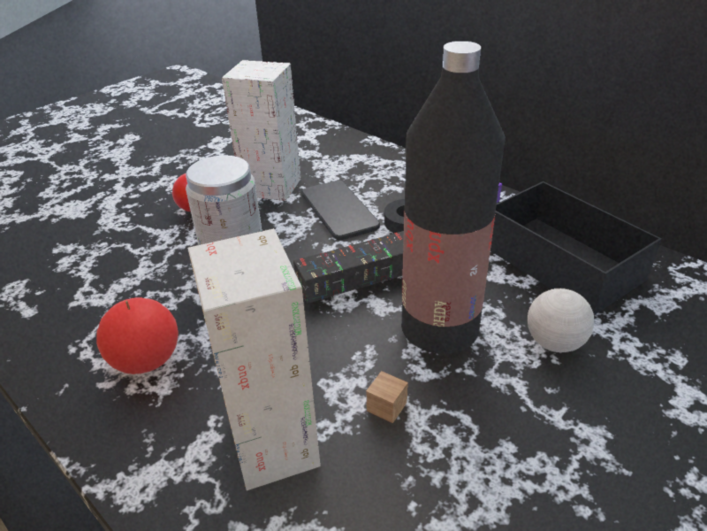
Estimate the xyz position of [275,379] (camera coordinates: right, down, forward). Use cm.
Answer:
(-5.9, 8.6, 45.8)

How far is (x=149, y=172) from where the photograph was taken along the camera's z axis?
0.995m

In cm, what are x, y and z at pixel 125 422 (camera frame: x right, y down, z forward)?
(-22.2, 15.3, 58.8)

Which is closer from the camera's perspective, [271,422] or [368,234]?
[271,422]

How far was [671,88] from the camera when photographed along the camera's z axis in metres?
0.928

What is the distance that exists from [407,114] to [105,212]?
2.297 ft

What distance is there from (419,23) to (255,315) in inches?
37.65

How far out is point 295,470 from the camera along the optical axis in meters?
0.533

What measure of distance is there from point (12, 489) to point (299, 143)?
0.940 meters

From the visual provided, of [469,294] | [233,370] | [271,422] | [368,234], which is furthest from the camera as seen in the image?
[368,234]

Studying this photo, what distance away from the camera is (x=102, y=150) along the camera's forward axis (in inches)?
41.97

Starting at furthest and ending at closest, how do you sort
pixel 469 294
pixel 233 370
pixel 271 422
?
pixel 469 294, pixel 271 422, pixel 233 370

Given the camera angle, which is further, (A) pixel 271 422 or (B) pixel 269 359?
(A) pixel 271 422

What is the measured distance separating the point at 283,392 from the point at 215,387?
0.177m

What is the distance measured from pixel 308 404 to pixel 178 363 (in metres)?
0.222

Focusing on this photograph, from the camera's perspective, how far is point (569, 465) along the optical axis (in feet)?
1.760

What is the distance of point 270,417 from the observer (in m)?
0.481

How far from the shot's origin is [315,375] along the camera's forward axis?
62.9cm

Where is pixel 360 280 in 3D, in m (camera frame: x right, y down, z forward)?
(0.008, 0.018, 0.732)

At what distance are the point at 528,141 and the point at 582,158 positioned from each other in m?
0.111

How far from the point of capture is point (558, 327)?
60.6 centimetres

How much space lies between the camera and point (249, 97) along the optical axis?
82.0 cm

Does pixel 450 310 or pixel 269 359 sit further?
pixel 450 310
